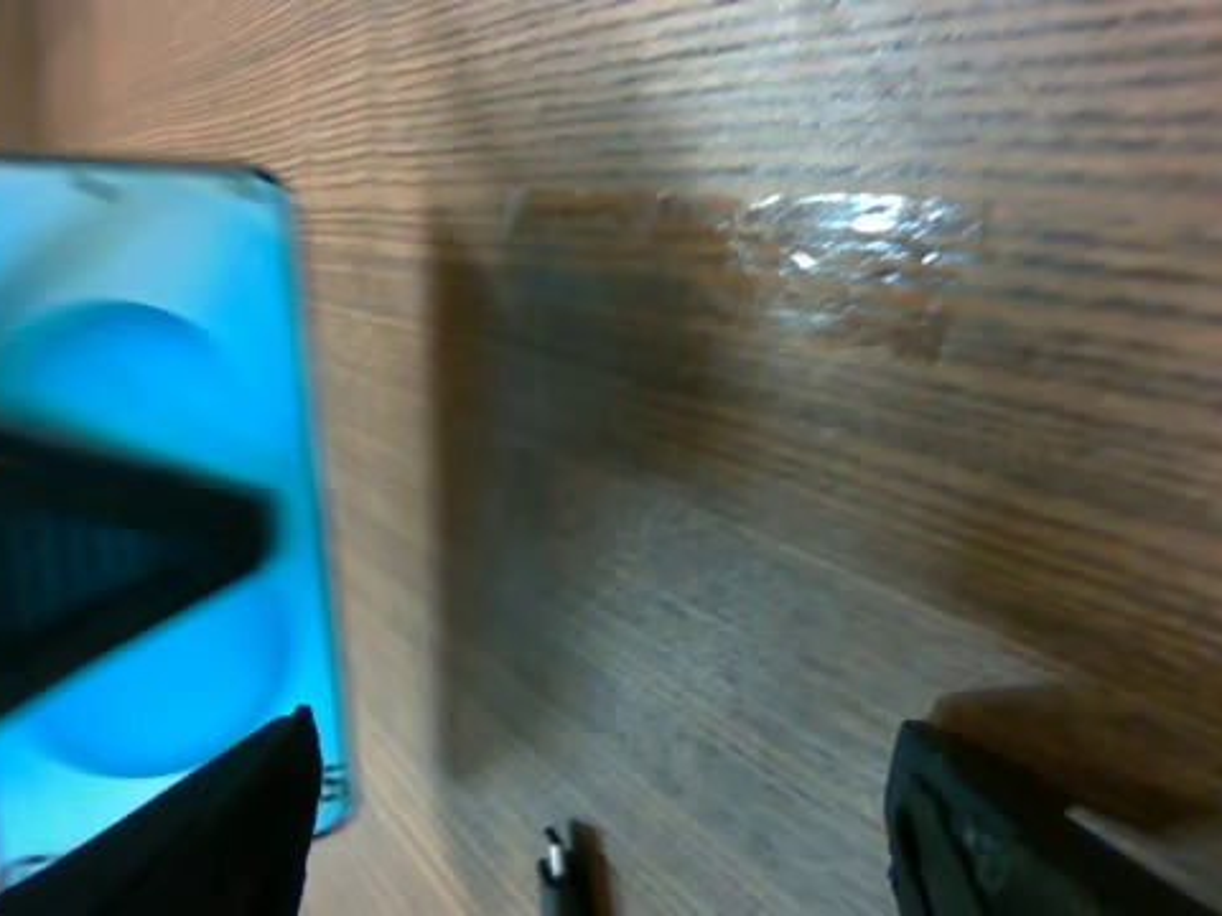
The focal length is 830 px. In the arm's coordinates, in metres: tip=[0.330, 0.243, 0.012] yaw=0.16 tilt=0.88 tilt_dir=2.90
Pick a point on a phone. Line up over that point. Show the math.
Phone: at (82, 283)
Going straight down, the gripper lands at: (758, 694)
Offset right in the image ≈ -0.104 m
Offset up in the image ≈ 0.057 m
Image right, in the arm's axes = (cos(yaw), sin(yaw)) = (cos(0.16), sin(0.16)) = (0.987, 0.159)
Image up, in the arm's axes = (-sin(yaw), cos(yaw)) = (-0.159, 0.987)
Move = offset right * image right + offset up * image up = -0.104 * (0.987, 0.159) + 0.057 * (-0.159, 0.987) = (-0.112, 0.040) m
Target = tip + move = (0.330, 0.243) + (-0.112, 0.040) = (0.218, 0.283) m
Distance to move = sqrt((-0.112)^2 + 0.040^2) = 0.119 m
Already lined up (within 0.02 m)? 0.119 >= 0.02, so no
